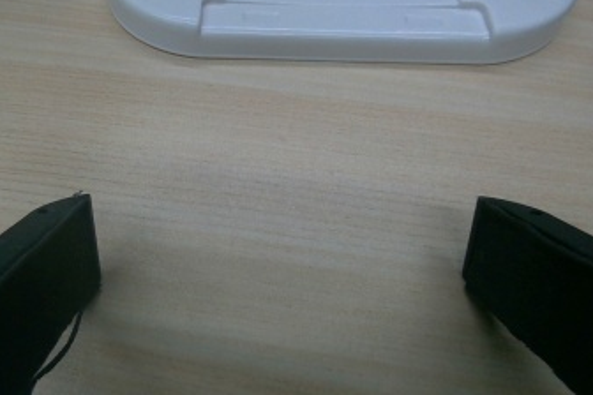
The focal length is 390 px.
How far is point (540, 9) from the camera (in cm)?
12.4
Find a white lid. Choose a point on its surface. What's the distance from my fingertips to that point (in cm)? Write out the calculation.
Where the fingertips would meet: pixel (275, 205), depth ≈ 11.2 cm
White lid: pixel (366, 16), depth ≈ 12.7 cm
Ahead = object depth − fingertip depth = 12.7 − 11.2 = 1.5 cm
Right of the fingertips ≈ 3.1 cm
Down from the fingertips ≈ -6.2 cm
Distance = √(ahead² + right² + down²) = √(1.5² + 3.1² + (-6.2)²) = 7.1 cm
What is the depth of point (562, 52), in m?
0.133
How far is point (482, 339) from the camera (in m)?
0.090
